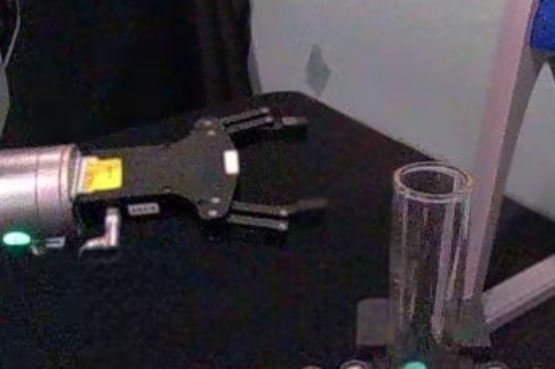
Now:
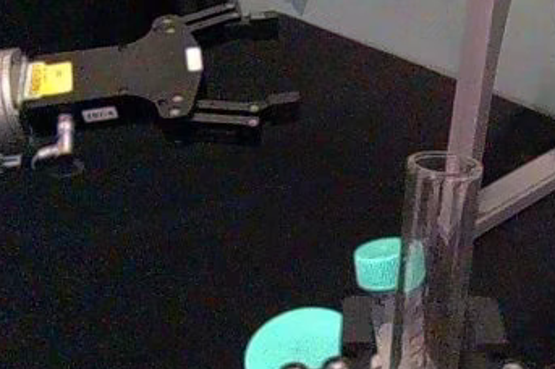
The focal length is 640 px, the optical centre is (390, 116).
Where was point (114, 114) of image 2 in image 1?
[156, 209]
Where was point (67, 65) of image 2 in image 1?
[117, 162]
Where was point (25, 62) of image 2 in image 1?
[79, 157]
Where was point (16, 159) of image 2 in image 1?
[60, 241]
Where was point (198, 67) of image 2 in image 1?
[234, 169]
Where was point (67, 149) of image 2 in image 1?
[113, 242]
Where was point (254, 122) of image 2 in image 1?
[283, 226]
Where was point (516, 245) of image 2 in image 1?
[516, 351]
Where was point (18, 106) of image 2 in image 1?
[72, 198]
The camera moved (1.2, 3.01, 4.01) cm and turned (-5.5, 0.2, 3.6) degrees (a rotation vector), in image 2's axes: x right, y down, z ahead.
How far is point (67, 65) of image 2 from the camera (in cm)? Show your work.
Same point in image 1: (117, 162)
Lens distortion: small
With the camera's turn undone = (117, 162) rotated by (5.5, -0.2, -3.6) degrees = (117, 118)
Disparity in y = 118 - 65 = 53 px
Pixels from centre = 118 - 116 = 2 px
Depth = (focal length * move down - pixels from centre * move ahead) / disparity = (640 * 3.01 - 2 * 4.01) / 53 = (1926.4 - 8.02) / 53 = 1918.38 / 53 = 36.2 cm
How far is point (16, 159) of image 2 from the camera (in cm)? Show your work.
Same point in image 1: (60, 241)
Lens distortion: small
With the camera's turn undone = (60, 241) rotated by (5.5, -0.2, -3.6) degrees = (69, 199)
Disparity in x = 69 - 16 = 53 px
Pixels from centre = 69 - 390 = -321 px
Depth = (focal length * move right - pixels from centre * move ahead) / disparity = (640 * 1.2 - (-321) * 4.01) / 53 = (768 - (-1287.21)) / 53 = 2055.21 / 53 = 38.8 cm
